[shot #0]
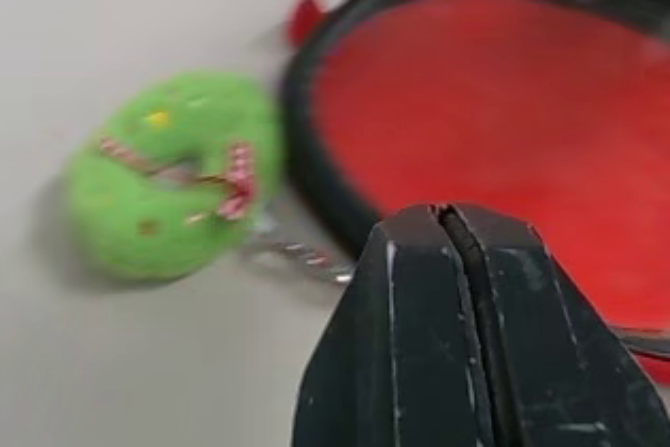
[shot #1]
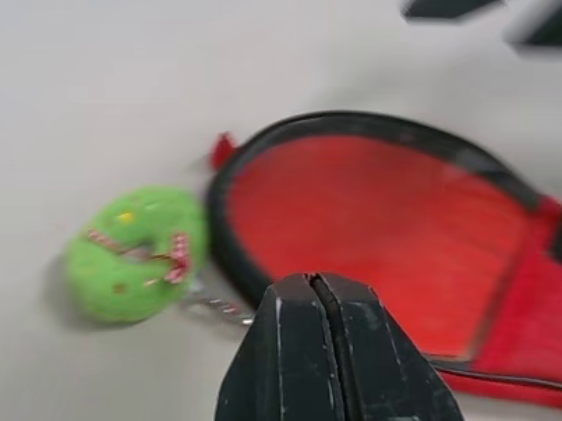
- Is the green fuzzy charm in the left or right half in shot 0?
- Left
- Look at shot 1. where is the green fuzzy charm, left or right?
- Left
